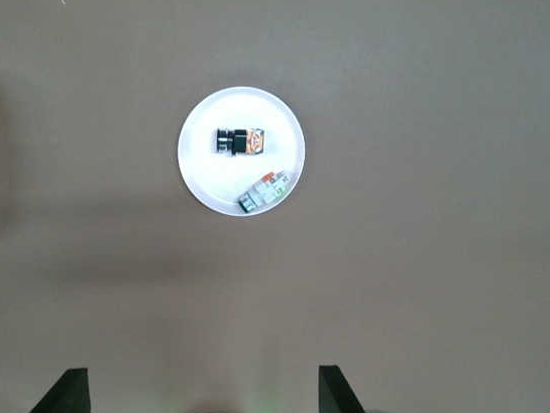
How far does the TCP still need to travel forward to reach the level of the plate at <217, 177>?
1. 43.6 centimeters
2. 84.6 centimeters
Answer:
1
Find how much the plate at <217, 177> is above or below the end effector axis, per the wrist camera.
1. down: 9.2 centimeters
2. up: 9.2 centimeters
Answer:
2
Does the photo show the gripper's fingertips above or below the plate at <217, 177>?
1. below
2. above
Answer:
1
